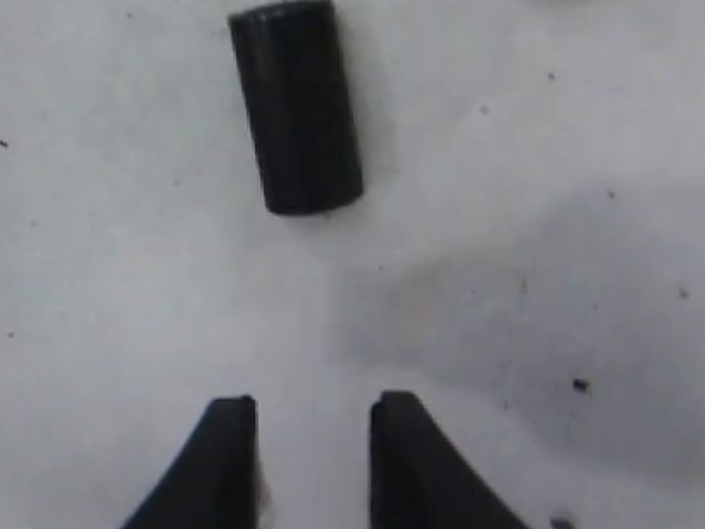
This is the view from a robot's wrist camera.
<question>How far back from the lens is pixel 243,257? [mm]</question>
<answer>Roughly 166 millimeters from the viewpoint.</answer>
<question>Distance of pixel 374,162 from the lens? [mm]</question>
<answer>The camera is 155 millimeters from pixel 374,162.</answer>
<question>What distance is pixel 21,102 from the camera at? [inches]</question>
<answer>Approximately 6.1 inches.</answer>
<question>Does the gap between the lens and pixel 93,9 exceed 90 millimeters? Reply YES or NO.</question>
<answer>YES</answer>
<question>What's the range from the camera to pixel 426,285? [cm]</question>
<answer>Its depth is about 16.5 centimeters.</answer>
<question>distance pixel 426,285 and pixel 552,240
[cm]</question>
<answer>Approximately 2.5 centimeters.</answer>
